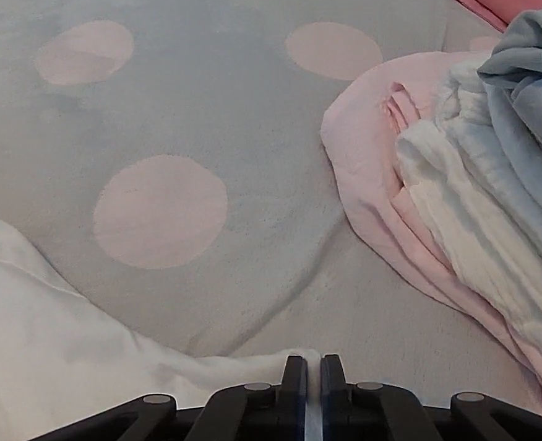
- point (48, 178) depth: 0.215 m
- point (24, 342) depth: 0.156 m
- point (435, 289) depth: 0.208 m
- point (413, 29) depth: 0.325 m
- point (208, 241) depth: 0.210 m
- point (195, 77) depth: 0.264 m
